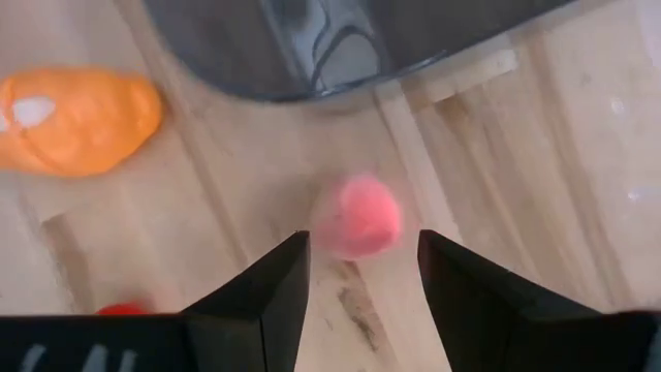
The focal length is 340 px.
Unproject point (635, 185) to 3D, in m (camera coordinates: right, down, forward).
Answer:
(0.115, -0.001, 0.128)

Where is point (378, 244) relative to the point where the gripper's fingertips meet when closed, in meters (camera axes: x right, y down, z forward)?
(0.006, 0.005, 0.027)

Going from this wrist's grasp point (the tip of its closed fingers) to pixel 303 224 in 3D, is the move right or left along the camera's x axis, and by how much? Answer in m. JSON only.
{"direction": "left", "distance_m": 0.025}

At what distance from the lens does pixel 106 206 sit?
0.495 feet

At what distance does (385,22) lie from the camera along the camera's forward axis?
0.13 m

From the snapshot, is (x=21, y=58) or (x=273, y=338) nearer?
(x=273, y=338)

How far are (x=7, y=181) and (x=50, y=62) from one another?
5.9 centimetres

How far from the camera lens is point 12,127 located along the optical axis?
11.5 centimetres

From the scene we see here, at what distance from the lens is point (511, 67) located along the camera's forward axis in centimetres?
12.9

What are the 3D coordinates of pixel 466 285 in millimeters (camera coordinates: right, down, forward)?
(29, 22, 74)

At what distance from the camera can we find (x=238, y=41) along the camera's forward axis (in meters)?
0.14

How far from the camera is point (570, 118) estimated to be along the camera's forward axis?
0.421 feet

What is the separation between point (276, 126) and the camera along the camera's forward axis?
0.461 ft

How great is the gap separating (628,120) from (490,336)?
0.12m

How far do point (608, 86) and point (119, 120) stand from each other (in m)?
0.19

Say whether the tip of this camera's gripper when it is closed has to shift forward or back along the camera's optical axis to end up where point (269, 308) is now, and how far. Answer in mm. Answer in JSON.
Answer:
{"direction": "back", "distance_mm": 47}

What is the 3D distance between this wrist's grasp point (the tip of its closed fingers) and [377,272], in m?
0.04

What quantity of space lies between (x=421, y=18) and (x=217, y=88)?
0.09 metres

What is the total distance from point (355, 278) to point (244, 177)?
2.53 inches

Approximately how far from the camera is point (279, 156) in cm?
14.1

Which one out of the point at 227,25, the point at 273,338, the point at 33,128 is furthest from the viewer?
the point at 227,25

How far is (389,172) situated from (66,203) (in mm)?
148

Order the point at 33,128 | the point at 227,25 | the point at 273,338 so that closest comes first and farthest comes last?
the point at 273,338 → the point at 33,128 → the point at 227,25

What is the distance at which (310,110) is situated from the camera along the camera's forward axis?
138 mm

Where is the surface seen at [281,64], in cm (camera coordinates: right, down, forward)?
(-2.3, -5.0, 13.7)

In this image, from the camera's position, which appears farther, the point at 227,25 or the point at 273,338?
the point at 227,25
